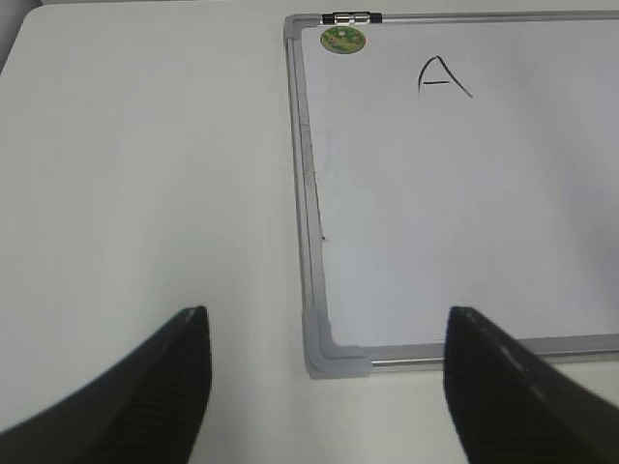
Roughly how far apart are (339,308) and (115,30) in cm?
44.2

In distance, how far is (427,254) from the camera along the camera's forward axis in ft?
1.33

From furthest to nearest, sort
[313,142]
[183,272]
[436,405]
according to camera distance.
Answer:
[313,142] → [183,272] → [436,405]

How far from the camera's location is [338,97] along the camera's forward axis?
51.5 centimetres

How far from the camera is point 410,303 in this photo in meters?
0.38

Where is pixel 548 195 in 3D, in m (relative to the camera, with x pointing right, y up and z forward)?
(0.221, 0.019, 0.444)

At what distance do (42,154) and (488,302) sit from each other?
431mm

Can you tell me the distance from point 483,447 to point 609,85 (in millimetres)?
561

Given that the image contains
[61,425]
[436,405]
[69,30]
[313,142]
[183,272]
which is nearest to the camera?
[61,425]

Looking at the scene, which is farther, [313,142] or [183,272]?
[313,142]

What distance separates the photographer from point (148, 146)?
0.47m

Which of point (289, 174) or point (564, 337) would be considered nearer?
point (564, 337)

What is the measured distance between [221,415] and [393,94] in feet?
1.19

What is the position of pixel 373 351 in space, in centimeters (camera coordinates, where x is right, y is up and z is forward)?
(4.8, -10.0, 35.4)

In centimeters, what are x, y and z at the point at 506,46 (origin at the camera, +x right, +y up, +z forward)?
(23.2, 20.0, 56.7)

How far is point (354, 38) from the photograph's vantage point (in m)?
0.57

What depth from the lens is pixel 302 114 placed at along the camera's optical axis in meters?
0.50

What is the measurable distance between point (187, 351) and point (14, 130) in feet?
1.58

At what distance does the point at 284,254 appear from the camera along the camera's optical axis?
0.41 m

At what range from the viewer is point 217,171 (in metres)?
0.46

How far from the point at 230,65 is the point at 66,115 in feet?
0.60

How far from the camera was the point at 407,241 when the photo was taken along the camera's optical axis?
1.355 feet

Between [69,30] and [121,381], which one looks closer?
[121,381]
